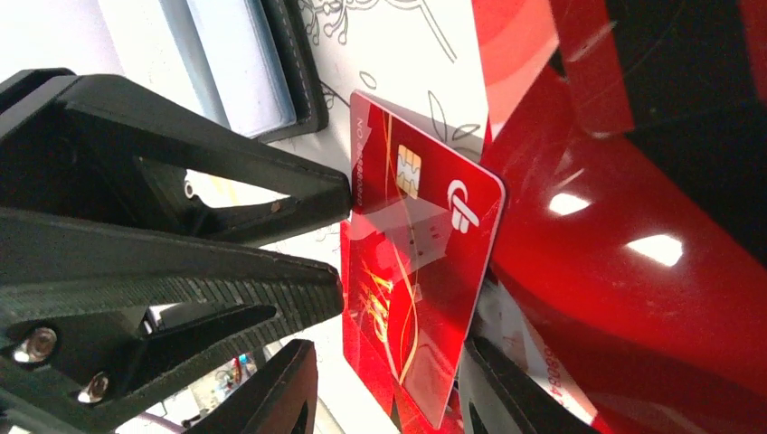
1. What direction should the gripper shift laterally to get farther from the black card holder at pixel (x=305, y=127)?
right
2. Would advancing the gripper 2cm along its pointing direction carry the fingertips beyond the point level with the black card holder at pixel (x=305, y=127)?
no
3. The red card at pixel (x=427, y=194) stays put; if you carried the black card holder at pixel (x=305, y=127) there, would you move it right or left across the image?
right
4. Compared to the black card holder at pixel (x=305, y=127), is the red card at pixel (x=427, y=194) down or up on screen?
down
